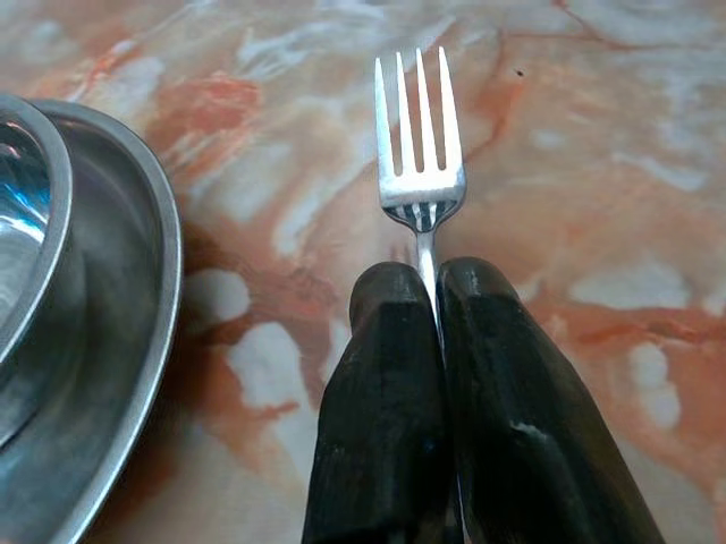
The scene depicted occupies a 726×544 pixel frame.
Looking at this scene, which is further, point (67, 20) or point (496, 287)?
point (67, 20)

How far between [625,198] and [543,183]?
2.8 centimetres

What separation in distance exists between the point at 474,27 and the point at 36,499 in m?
0.25

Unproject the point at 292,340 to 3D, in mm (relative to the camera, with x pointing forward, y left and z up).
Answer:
(144, 22, -23)

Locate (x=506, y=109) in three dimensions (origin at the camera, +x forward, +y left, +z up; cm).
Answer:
(19.1, -6.1, 6.6)

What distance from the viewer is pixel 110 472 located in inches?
3.93

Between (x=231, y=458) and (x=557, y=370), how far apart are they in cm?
9.8

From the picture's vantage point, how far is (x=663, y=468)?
0.380 feet

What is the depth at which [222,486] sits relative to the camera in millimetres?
123

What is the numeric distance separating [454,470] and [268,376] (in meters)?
0.08

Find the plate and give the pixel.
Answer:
(136, 340)

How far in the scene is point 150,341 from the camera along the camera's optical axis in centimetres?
11.5

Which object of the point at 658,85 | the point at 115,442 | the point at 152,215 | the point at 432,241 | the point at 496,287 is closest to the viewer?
the point at 496,287

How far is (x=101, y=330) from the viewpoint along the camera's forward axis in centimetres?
14.7

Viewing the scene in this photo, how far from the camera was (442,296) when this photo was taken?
3.45 inches

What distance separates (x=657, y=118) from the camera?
0.18 metres

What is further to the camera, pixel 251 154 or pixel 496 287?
pixel 251 154

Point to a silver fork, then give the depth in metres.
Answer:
(422, 190), 0.125 metres

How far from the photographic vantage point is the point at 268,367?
0.459 ft
